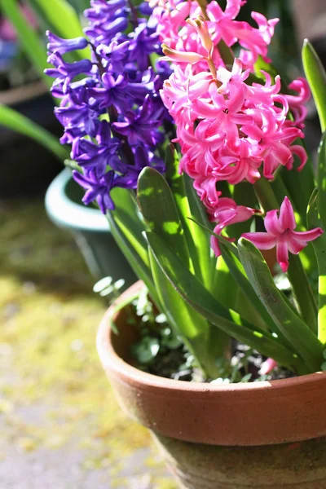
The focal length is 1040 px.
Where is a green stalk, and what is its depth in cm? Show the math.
Pixel: (294, 262)
Edge pixels: (260, 178), (315, 330)
Size in the image = √((315 - 260)² + (330 - 178)²) = 162 px
Real size ≈ 7.7 cm
Depth = focal length · real size / size in the image = 1040 · 7.7 / 162 = 49.4 cm
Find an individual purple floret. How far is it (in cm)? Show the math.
Pixel: (97, 188)
Edge pixels: (76, 170), (113, 209)
Size in the image = √((113 - 76)² + (209 - 170)²) = 54 px
Real size ≈ 2.5 cm
Depth = focal length · real size / size in the image = 1040 · 2.5 / 54 = 48.1 cm
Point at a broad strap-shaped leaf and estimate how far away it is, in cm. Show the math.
Pixel: (218, 309)
Edge pixels: (146, 235), (306, 372)
Size in the image = √((306 - 146)² + (372 - 235)²) = 211 px
Real size ≈ 9.6 cm
Depth = focal length · real size / size in the image = 1040 · 9.6 / 211 = 47.3 cm
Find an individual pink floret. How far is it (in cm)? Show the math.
Pixel: (282, 234)
Edge pixels: (243, 234), (321, 234)
Size in the image = 321 - 243 = 78 px
Real size ≈ 3.3 cm
Depth = focal length · real size / size in the image = 1040 · 3.3 / 78 = 44.0 cm
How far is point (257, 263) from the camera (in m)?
0.434
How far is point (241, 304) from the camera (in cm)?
52.6
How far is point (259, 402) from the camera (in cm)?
46.1
